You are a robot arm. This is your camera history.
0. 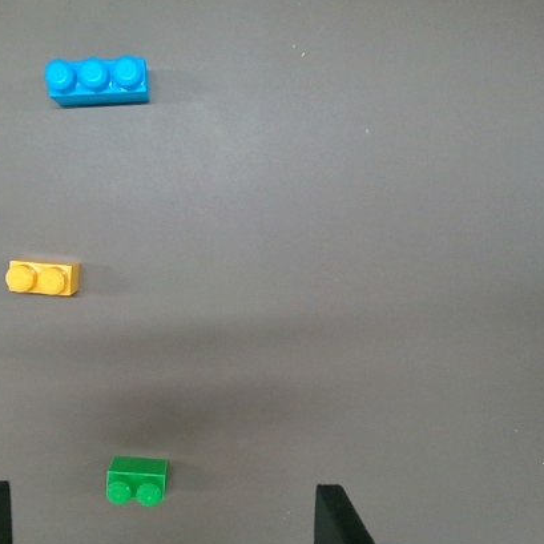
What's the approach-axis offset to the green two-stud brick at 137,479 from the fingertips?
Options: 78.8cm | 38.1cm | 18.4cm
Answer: 38.1cm
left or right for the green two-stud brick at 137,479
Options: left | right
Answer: left
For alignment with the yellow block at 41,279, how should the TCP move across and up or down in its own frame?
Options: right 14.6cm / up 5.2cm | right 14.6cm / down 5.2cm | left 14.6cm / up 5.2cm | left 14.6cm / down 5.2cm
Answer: left 14.6cm / up 5.2cm
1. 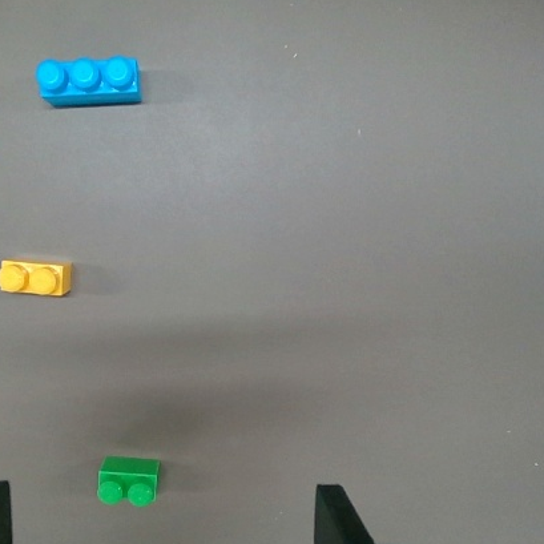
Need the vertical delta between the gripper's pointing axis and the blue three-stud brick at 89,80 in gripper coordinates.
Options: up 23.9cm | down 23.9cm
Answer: up 23.9cm
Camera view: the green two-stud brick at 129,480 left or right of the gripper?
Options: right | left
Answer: left
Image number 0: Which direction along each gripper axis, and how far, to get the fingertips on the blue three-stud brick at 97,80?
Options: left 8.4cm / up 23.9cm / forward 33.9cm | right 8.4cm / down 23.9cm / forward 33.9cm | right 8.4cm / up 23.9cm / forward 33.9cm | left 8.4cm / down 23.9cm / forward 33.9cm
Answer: left 8.4cm / up 23.9cm / forward 33.9cm
